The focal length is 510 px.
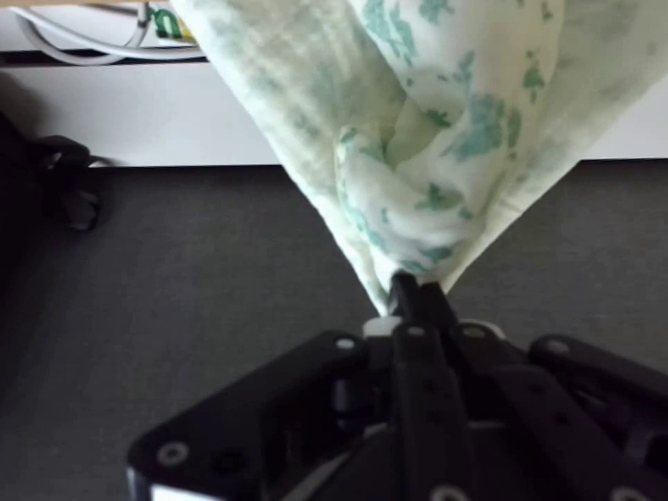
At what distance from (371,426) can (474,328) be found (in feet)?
0.118

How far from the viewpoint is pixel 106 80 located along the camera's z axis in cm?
50.5

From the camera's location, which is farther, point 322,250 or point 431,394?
point 322,250

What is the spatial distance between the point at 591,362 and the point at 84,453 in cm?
49.9

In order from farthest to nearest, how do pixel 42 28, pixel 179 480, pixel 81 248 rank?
pixel 81 248
pixel 42 28
pixel 179 480

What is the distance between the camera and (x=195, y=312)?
21.53 inches

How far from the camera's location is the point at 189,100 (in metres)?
0.529

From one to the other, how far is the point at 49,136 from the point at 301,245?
12.18 inches

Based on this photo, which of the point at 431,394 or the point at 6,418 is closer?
the point at 431,394

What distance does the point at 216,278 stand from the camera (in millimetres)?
565

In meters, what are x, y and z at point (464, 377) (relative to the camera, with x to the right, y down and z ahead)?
(0.029, 0.029, 0.115)

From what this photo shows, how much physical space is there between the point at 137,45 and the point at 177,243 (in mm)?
219

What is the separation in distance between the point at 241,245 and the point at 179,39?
8.90 inches

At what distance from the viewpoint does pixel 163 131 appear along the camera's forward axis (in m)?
0.570

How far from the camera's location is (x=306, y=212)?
23.55 inches

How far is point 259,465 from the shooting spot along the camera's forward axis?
87mm

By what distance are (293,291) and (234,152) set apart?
0.181m

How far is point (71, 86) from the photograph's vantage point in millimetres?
511

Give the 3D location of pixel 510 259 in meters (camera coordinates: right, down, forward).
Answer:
(0.197, 0.010, 0.574)

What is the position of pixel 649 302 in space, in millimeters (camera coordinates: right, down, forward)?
(330, 54, 540)

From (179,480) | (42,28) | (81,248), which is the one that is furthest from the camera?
(81,248)

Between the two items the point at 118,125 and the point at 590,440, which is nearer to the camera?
the point at 590,440

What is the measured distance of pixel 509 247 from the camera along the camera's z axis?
0.582 m
